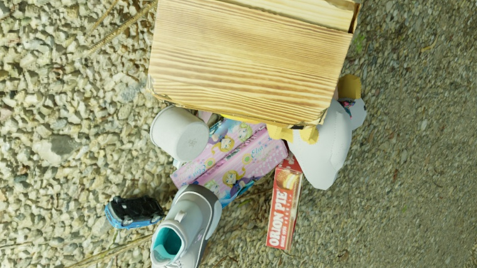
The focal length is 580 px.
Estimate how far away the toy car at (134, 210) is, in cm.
100.7
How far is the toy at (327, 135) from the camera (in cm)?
118.1
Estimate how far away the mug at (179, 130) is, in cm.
100.8
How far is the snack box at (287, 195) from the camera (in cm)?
128.6
